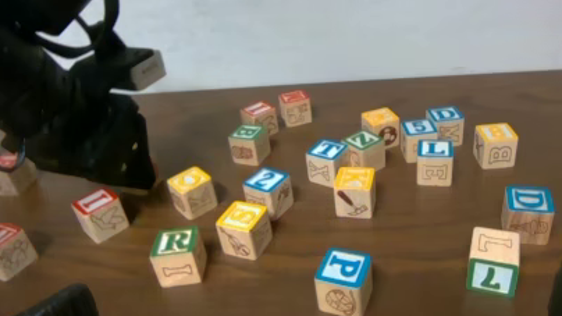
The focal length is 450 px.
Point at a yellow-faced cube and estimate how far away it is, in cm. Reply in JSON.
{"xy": [244, 223], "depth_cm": 33.2}
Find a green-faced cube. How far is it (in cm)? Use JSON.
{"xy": [178, 258], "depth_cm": 31.5}
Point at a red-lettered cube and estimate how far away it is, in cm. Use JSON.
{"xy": [2, 251], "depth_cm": 33.9}
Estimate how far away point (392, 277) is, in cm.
31.6
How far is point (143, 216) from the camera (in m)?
0.402
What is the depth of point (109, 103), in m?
0.364
